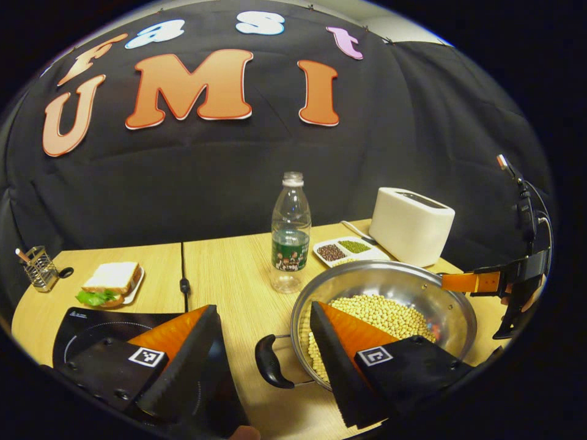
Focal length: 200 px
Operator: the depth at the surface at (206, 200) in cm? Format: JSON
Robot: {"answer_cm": 52.8}
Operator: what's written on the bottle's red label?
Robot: the label on the bottle is actually green, not red, and its writing is too small to read.
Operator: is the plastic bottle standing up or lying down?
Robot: standing upright
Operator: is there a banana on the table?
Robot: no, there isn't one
